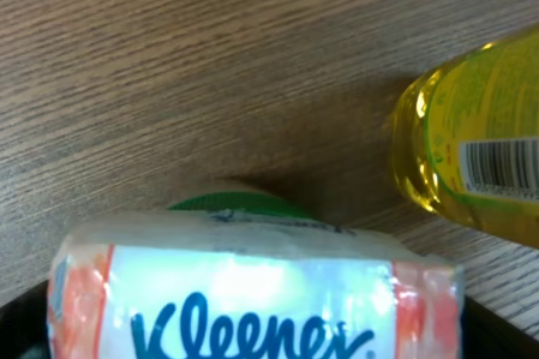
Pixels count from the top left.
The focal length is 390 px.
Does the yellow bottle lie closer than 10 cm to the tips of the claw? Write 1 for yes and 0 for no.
1
